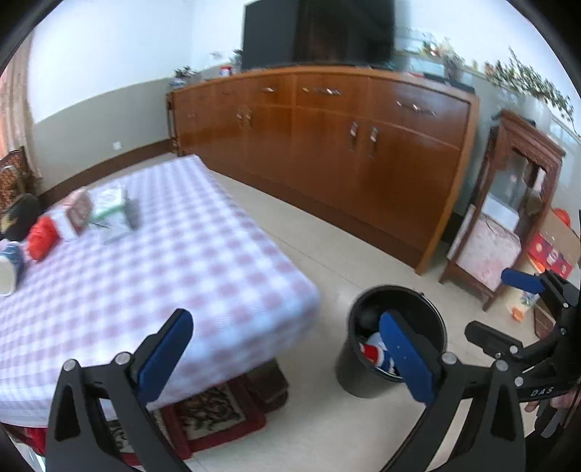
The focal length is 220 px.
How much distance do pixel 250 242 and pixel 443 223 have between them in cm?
77.1

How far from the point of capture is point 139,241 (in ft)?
0.78

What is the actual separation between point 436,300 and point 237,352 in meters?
0.87

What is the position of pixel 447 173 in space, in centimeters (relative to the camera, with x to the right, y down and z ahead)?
(57.1, -25.8, 58.6)

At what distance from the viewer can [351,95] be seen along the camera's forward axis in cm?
69.3

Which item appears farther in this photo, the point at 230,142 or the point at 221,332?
the point at 230,142

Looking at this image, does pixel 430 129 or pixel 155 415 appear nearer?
pixel 155 415

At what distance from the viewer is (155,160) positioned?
2.08 m

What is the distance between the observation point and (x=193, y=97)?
1415 millimetres

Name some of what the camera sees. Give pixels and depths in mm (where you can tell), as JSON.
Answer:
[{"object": "long wooden cabinet", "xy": [326, 145], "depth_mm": 891}, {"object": "reddish packet", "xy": [78, 210]}, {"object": "small wooden stand", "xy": [508, 203]}, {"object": "dark television", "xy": [320, 32]}, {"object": "desk", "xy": [203, 261], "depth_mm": 214}]

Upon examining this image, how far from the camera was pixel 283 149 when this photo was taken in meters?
1.08

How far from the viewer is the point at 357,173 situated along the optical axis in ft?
2.82

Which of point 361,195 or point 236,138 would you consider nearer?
point 361,195

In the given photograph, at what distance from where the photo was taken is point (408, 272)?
0.84m

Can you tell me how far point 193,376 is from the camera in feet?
0.50

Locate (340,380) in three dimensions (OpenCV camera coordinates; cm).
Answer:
(14.9, 34.6, 49.3)

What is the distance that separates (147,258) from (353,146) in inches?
33.45

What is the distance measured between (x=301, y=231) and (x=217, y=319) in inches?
35.86
